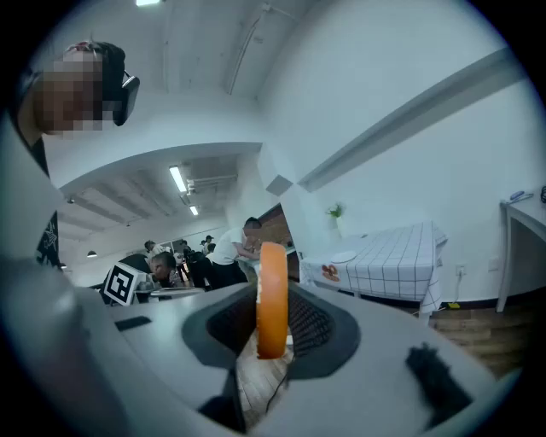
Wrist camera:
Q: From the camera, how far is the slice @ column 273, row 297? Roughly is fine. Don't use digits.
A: nine centimetres
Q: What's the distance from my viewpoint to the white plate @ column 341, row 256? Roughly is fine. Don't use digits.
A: seventy-one centimetres
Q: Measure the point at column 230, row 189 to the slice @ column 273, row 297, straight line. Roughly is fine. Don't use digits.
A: four hundred eighty-two centimetres
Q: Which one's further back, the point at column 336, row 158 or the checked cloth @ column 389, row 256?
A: the point at column 336, row 158
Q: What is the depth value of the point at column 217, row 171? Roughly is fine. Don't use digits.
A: three hundred fifty-nine centimetres
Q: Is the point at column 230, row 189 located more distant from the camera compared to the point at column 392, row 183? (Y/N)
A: Y
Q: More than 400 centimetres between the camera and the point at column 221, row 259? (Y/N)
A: N
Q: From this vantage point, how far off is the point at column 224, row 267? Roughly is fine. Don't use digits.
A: one hundred sixty-seven centimetres
